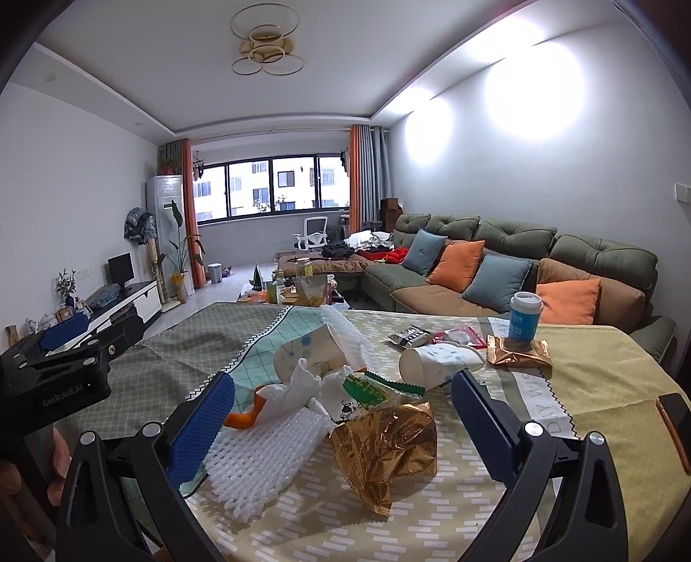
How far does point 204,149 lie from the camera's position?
372.9 cm

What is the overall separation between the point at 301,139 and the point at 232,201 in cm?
166.0

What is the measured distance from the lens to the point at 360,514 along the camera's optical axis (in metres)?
0.144

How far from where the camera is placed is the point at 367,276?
242.4 centimetres

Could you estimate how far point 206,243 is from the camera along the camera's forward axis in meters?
4.360

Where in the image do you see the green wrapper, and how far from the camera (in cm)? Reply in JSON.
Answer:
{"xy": [375, 389], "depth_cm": 20.4}

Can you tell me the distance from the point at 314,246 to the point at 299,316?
3.521m

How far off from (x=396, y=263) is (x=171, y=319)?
2.484m

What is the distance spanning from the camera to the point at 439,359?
266mm

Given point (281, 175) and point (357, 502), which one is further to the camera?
point (281, 175)

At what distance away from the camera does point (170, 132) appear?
8.400 feet

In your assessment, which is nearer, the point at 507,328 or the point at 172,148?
the point at 507,328

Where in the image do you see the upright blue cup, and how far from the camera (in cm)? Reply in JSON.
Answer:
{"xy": [524, 320], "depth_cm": 34.4}

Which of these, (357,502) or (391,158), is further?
(391,158)

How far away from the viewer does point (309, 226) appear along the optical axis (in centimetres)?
380.3

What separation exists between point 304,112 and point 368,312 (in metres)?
3.668

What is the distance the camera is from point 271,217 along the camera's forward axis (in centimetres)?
446.1

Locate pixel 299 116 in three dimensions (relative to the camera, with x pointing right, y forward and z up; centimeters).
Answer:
(-58.1, 306.5, 256.0)

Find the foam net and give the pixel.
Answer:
[263, 458]

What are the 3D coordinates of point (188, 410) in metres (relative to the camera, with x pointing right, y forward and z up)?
(-0.054, 0.076, -0.039)
